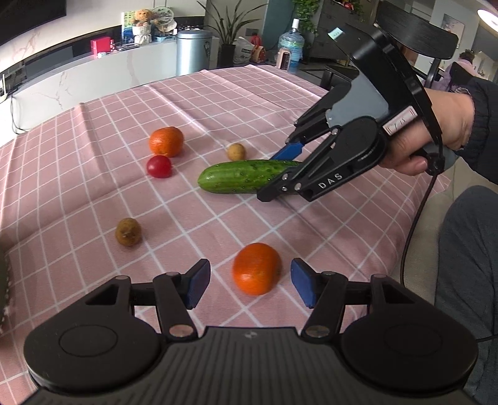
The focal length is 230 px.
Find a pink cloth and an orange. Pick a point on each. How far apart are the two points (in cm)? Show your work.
Pink cloth: at (73, 176), depth: about 24.9 cm
Orange: at (256, 266), depth: about 17.4 cm
Gap across the image: about 26.2 cm
Depth gap = 24.9 - 17.4 = 7.5 cm
Total distance = sqrt(gap across the image^2 + depth gap^2) = sqrt(26.2^2 + 7.5^2) = 27.3 cm
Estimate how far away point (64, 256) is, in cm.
18.0
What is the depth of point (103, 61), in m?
1.066
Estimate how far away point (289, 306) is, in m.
0.193
